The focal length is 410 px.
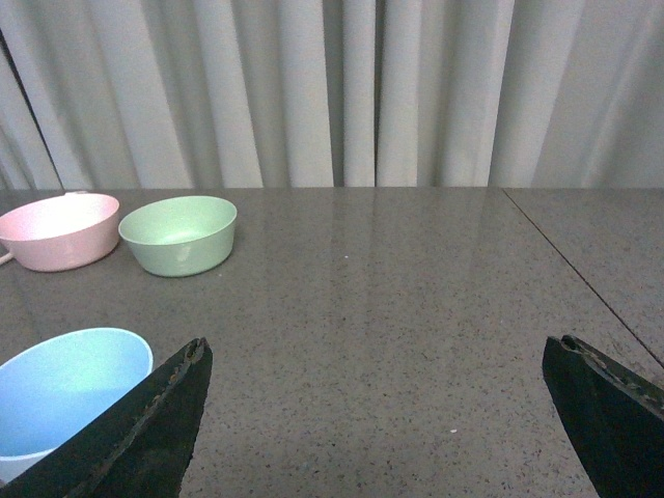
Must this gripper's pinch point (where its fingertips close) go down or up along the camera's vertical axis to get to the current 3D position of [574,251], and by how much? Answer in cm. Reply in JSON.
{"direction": "up", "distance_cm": 2.5}

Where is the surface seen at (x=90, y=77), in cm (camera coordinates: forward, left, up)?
(58.4, 34.5, 25.3)

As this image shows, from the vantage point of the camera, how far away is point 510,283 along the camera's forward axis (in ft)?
1.316

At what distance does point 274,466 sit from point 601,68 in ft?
2.117

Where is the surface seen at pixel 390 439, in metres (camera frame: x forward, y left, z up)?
(0.252, -0.036, -0.114)

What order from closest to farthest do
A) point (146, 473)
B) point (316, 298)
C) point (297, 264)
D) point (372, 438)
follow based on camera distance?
1. point (146, 473)
2. point (372, 438)
3. point (316, 298)
4. point (297, 264)

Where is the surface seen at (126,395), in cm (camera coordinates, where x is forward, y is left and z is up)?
(7.5, 3.8, -2.6)

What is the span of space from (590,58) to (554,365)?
0.622m

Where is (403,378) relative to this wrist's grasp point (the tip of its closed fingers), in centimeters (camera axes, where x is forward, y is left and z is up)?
(19.5, -4.3, -6.7)

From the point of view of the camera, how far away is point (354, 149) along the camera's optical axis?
2.007 ft

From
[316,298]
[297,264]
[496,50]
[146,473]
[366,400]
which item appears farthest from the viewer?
[496,50]

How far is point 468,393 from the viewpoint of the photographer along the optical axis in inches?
11.10

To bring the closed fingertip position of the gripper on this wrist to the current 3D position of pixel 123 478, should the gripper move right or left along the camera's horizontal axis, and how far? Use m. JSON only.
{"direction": "left", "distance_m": 0.042}

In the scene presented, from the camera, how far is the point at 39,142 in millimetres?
616

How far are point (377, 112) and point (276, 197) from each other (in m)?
0.190

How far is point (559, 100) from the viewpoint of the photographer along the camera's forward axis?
0.585 meters

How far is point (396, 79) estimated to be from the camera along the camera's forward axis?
55.2 centimetres

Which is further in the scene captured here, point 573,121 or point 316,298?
point 573,121

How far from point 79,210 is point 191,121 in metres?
0.214

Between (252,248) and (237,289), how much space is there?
8.2cm

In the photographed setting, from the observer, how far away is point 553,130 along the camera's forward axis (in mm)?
609

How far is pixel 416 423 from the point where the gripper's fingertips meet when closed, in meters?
0.188

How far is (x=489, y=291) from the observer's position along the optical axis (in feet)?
1.281

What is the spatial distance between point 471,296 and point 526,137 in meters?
0.338

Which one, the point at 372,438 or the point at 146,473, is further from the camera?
the point at 372,438

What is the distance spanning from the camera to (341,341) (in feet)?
1.081

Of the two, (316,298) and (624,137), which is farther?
(624,137)
